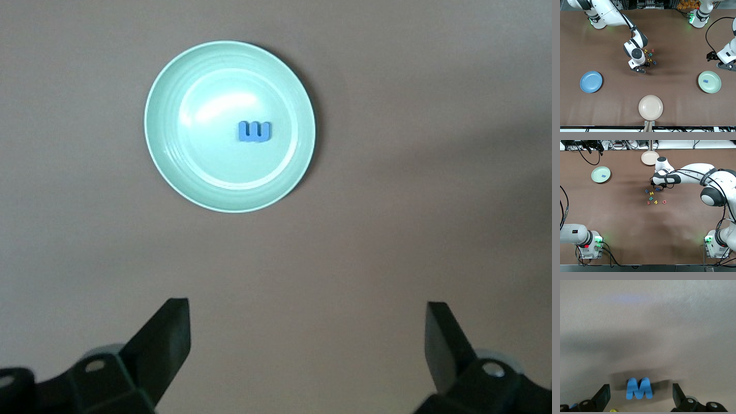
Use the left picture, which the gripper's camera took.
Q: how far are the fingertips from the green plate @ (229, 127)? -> ~35.9 cm
